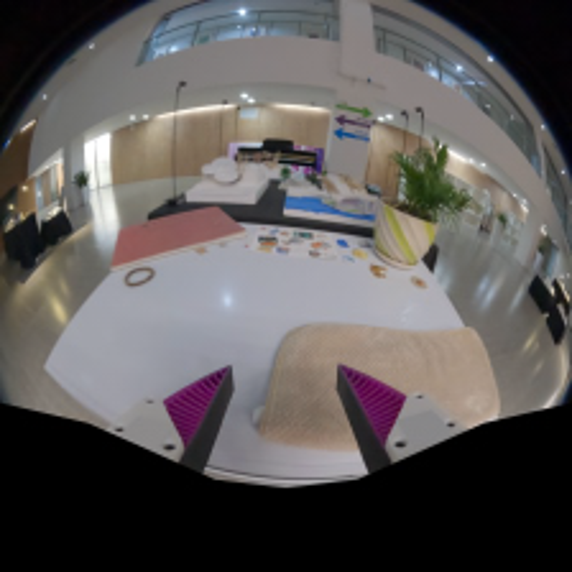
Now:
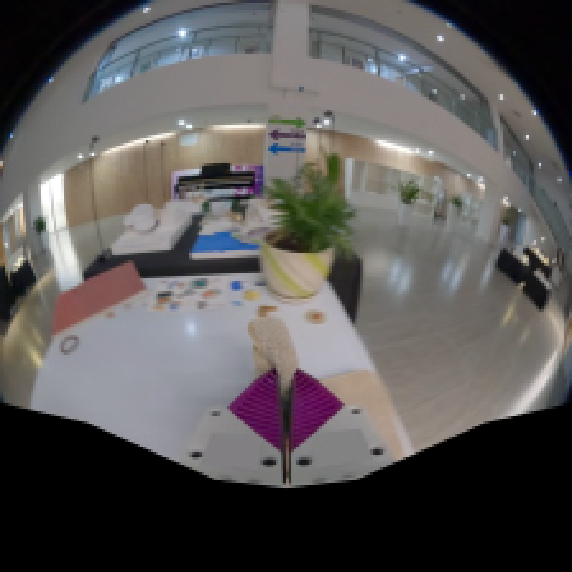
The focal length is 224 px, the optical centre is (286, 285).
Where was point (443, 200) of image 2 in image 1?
[489, 214]
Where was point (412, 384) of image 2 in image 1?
hidden
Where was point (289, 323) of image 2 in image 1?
[400, 283]
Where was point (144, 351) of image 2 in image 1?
[257, 287]
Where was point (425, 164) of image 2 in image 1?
[476, 176]
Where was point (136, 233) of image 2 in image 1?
[215, 184]
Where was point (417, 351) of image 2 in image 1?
hidden
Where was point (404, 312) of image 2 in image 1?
hidden
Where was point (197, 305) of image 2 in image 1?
[309, 253]
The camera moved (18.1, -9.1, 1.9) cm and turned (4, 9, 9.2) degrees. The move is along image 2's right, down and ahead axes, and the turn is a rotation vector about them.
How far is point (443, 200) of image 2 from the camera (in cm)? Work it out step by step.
Match in image 1: (489, 214)
Lens distortion: too large to triangulate
Depth ~ 568.6 cm
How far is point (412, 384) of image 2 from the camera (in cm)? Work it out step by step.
Match in image 1: hidden, so can't triangulate
Depth ~ 121.2 cm
